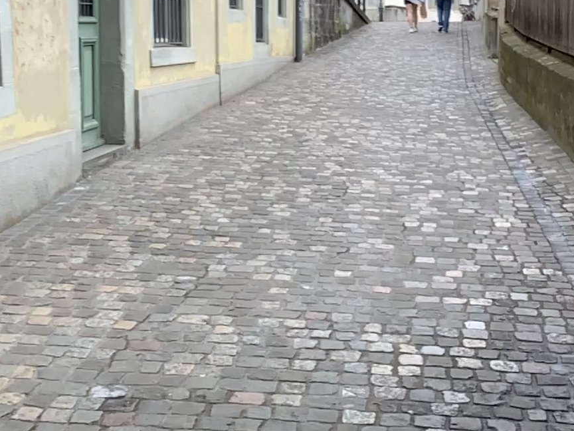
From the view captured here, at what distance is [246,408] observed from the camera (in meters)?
3.47

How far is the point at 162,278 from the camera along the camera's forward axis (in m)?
4.84

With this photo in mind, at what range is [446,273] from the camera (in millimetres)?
4936

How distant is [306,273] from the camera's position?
4.93 meters

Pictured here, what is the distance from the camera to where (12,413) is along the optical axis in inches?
134

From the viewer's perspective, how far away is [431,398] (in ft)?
11.7

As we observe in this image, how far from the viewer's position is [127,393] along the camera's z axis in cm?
357
